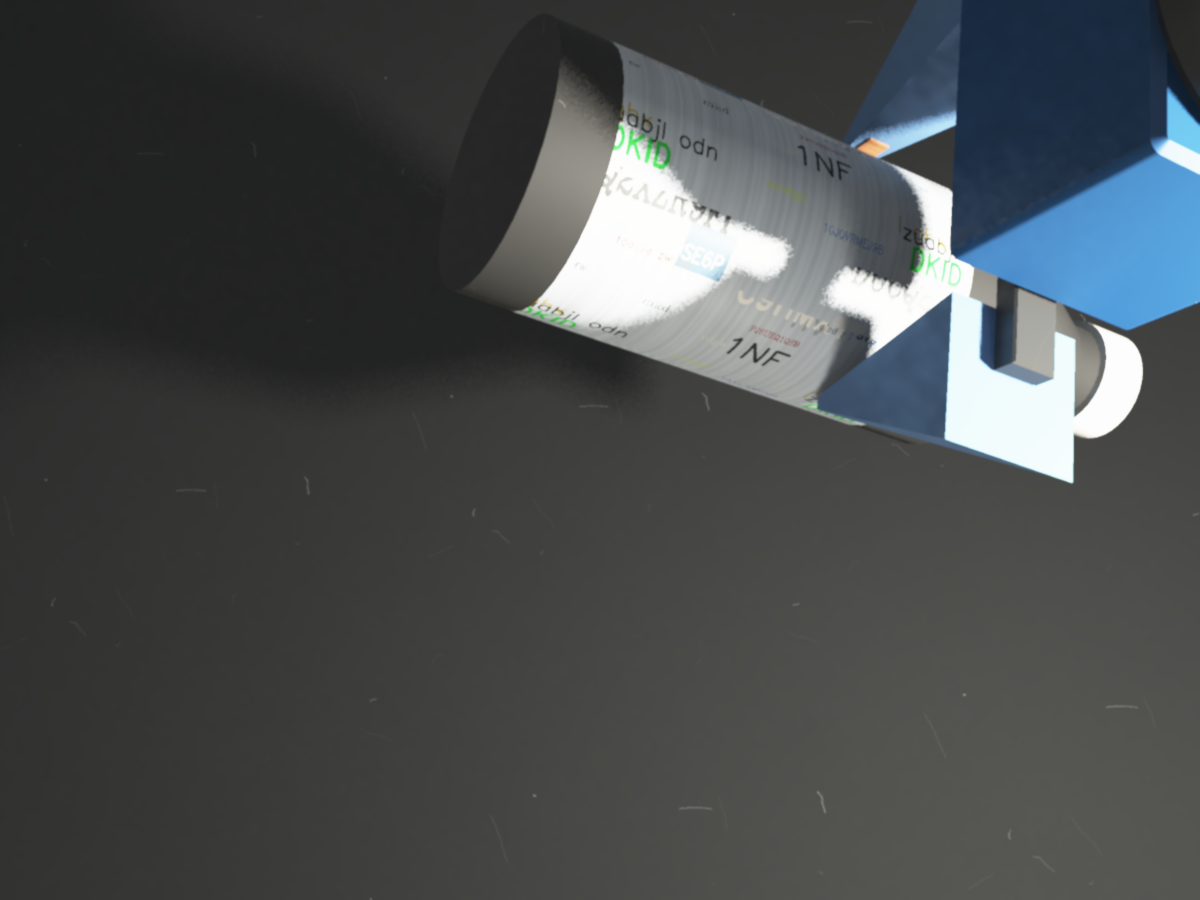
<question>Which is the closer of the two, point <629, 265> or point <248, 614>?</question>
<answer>Closer: point <629, 265></answer>
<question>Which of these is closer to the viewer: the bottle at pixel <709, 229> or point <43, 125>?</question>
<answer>The bottle at pixel <709, 229> is nearer.</answer>
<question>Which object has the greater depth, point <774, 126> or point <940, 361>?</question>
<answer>The more distant is point <774, 126>.</answer>
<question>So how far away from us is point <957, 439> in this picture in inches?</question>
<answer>The depth is 10.1 inches.</answer>
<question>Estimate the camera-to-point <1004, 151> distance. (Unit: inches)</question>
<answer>Roughly 9.8 inches from the viewpoint.</answer>
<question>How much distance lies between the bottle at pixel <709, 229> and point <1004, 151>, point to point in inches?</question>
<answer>Approximately 2.6 inches.</answer>
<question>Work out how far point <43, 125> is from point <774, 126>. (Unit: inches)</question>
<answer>Just about 19.7 inches.</answer>
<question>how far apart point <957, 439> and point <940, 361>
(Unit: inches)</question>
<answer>About 0.7 inches, straight-line.</answer>
